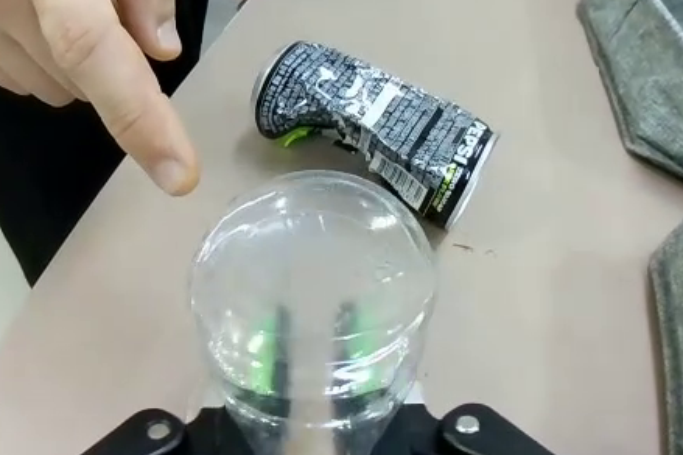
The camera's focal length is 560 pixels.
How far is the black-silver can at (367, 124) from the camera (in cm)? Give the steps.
Physical size ≈ 10.8 cm
Opposite edges: (263, 71), (477, 180)
Apparent size = √((477 - 263)² + (180 - 71)²) = 240 px
Depth = focal length · physical size / apparent size = 560 · 10.8 / 240 = 25.2 cm
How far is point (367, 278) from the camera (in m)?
0.106
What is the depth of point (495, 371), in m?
0.214
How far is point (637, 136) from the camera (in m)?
0.326
